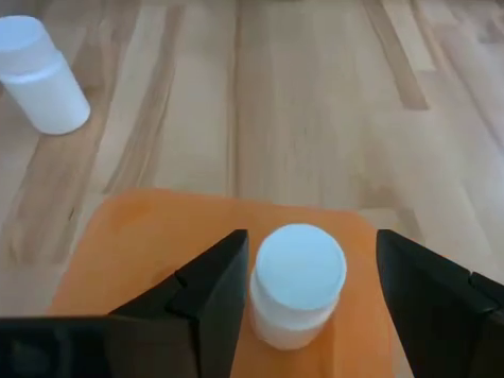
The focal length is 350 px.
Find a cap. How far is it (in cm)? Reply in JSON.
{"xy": [12, 37], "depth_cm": 20.3}
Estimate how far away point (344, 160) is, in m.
0.26
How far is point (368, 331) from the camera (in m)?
0.19
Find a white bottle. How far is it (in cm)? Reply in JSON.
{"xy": [33, 73], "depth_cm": 21.1}
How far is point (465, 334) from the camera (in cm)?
6.5
